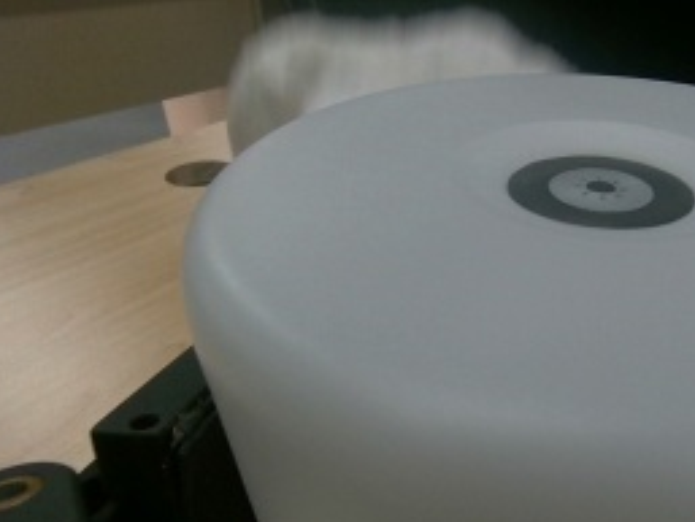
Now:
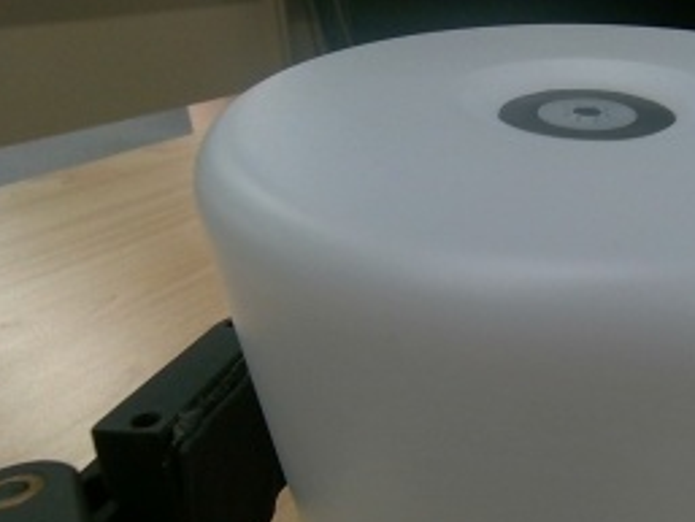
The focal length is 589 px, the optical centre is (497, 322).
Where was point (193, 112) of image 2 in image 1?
[168, 106]
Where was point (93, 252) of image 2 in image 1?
[51, 269]
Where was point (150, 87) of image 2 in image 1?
[122, 82]
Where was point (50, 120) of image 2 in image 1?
[17, 115]
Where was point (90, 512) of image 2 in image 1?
on the gripper
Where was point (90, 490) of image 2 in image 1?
on the gripper
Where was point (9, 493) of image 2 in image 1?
on the gripper
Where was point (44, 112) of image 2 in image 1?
[11, 107]
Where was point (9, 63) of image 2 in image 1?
out of view
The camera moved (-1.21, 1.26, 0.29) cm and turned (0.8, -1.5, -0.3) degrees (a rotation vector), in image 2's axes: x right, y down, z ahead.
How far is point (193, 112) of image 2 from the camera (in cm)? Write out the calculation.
Same point in image 1: (168, 106)
Lens distortion: small
Without the rotation = (168, 106) rotated by (-0.8, 1.5, 0.3) degrees = (191, 117)
Parallax in y = 117 - 112 = 5 px, too small to triangulate
Depth ≈ 168.3 cm
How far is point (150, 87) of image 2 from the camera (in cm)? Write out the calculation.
Same point in image 1: (122, 82)
Lens distortion: small
Without the rotation = (122, 82) rotated by (-0.8, 1.5, 0.3) degrees = (147, 93)
Parallax in y = 93 - 87 = 6 px, too small to triangulate
Depth ≈ 143.8 cm
